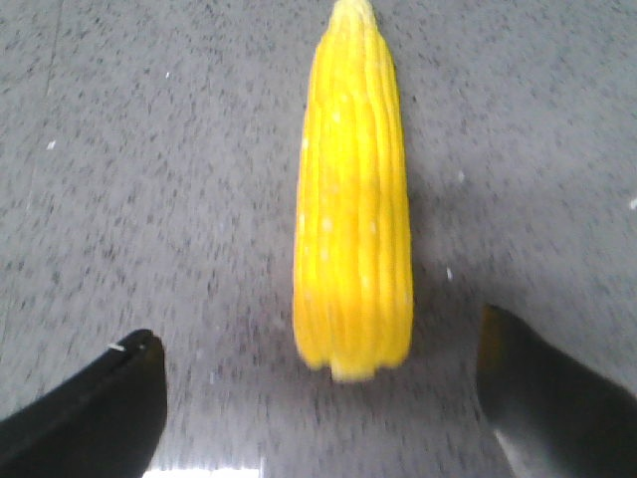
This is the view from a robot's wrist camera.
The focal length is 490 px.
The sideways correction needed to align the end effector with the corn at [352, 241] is 1.2 cm right.
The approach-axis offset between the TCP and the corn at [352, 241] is 8.6 cm.
